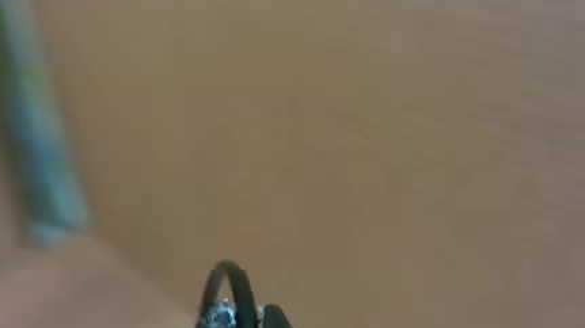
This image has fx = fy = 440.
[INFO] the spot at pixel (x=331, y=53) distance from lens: 237 millimetres.
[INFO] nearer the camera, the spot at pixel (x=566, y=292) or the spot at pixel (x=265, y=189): The spot at pixel (x=566, y=292).
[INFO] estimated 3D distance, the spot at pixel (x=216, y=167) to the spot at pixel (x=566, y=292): 239 millimetres.
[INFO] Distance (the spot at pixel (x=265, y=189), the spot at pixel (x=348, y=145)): 88 millimetres.
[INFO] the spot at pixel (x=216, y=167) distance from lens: 350 millimetres.
